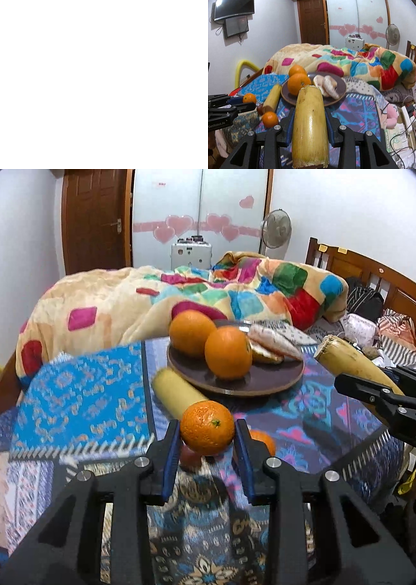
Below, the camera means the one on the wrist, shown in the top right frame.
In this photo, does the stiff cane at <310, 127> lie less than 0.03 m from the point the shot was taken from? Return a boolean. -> false
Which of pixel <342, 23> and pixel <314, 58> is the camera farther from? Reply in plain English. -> Pixel <342, 23> is further away.
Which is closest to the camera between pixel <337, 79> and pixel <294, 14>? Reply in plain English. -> Pretty sure it's pixel <337, 79>.
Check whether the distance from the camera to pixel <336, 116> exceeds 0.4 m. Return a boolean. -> false
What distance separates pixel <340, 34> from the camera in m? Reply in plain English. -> Approximately 1.718 m.
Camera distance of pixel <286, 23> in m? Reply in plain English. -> 1.910 m from the camera.
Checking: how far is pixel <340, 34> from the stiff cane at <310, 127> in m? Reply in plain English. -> approx 2.111 m
